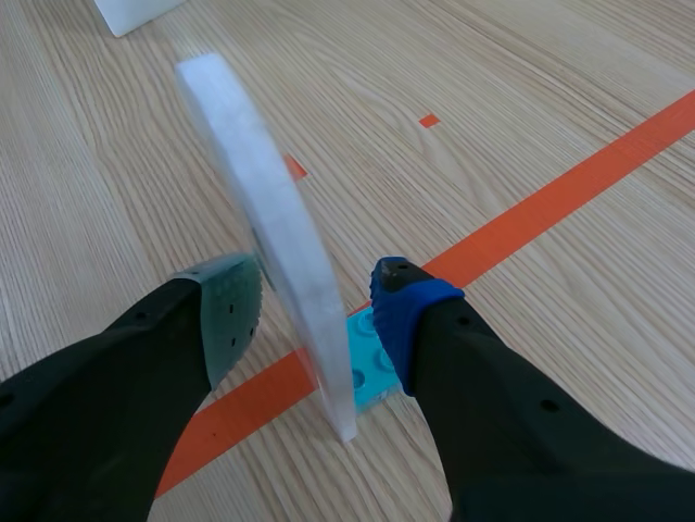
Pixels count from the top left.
* **depth of the small cyan brick located at (369, 375):** 17.6cm
* **point (122, 294)–the small cyan brick located at (369, 375) distance:** 12.7cm
* **farther of point (55, 30) and point (122, 294):** point (55, 30)
* **point (77, 174) z distance from camera:** 24.8cm
* **depth gap point (184, 161) vs point (212, 425):** 7.4cm
* **Distance (point (39, 81), point (55, 30)):** 6.1cm
* **distance from point (184, 161) to point (77, 174):** 6.4cm
